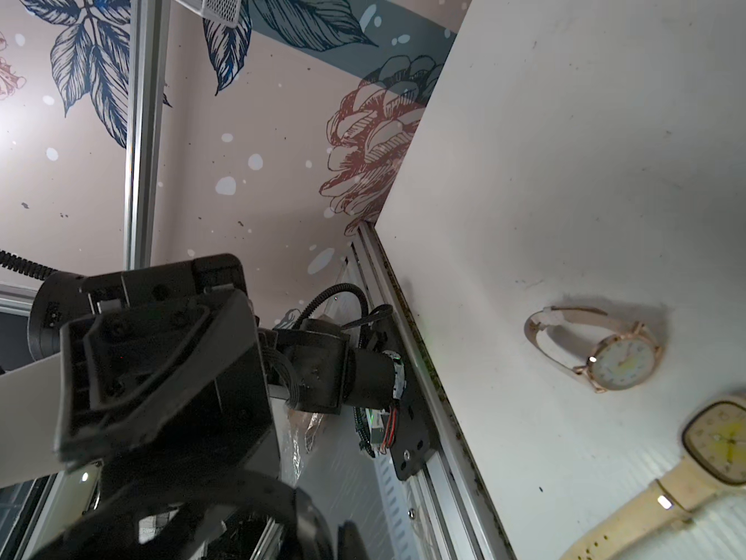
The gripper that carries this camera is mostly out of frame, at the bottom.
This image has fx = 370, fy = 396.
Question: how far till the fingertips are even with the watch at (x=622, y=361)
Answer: around 0.11 metres

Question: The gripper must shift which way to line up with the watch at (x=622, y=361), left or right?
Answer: right

